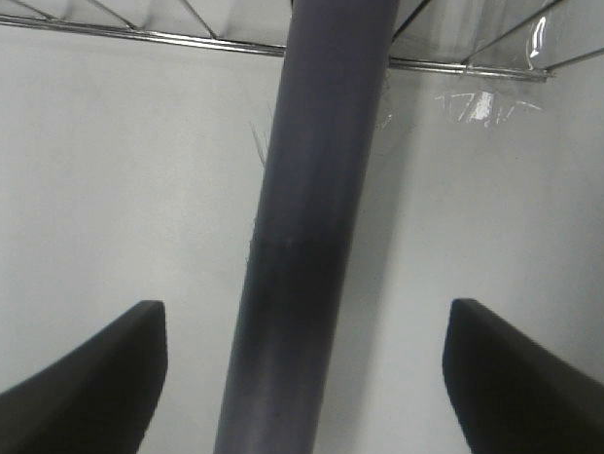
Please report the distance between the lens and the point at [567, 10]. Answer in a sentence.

That's 0.207 metres.

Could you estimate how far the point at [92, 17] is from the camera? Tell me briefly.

Somewhere near 0.217 metres.

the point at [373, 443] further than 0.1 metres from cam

Yes

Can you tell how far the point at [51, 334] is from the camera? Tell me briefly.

Maybe 0.254 metres.

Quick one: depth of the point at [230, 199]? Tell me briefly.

Close to 0.234 metres.

